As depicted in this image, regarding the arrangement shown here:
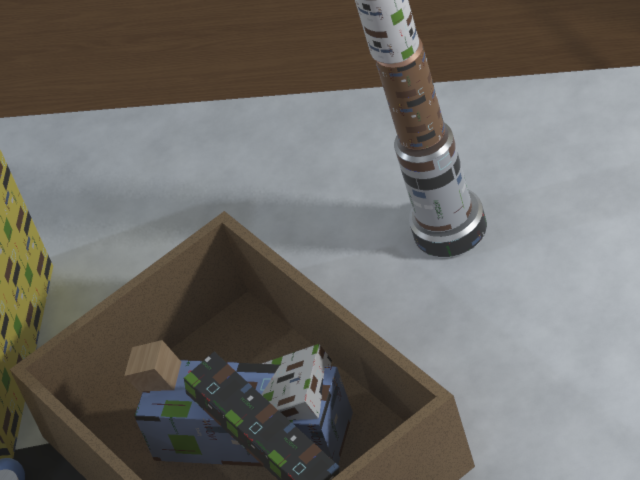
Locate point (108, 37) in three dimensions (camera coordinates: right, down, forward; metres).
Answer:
(-0.383, -0.367, 4.694)

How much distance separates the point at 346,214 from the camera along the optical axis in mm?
3009

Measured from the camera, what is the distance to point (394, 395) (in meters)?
2.75

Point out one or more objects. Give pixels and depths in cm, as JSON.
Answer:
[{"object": "can", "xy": [435, 184], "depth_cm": 284.7}, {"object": "box", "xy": [298, 383], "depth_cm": 271.8}]

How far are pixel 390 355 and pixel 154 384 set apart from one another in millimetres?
266

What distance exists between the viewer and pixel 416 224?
115.11 inches

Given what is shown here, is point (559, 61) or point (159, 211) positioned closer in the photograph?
point (159, 211)

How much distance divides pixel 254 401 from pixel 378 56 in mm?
385

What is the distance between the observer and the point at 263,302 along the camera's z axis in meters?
2.94

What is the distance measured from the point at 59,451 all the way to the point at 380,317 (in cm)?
38.5

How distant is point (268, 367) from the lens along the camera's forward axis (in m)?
2.77

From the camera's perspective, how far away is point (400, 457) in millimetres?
2627

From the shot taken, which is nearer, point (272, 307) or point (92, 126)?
point (272, 307)

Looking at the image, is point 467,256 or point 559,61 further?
point 559,61

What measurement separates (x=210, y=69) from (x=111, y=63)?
0.639 feet

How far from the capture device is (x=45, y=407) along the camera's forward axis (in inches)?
108.82

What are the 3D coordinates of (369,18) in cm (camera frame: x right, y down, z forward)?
(5.1, -23.0, 268.4)

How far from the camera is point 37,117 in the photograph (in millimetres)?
3246
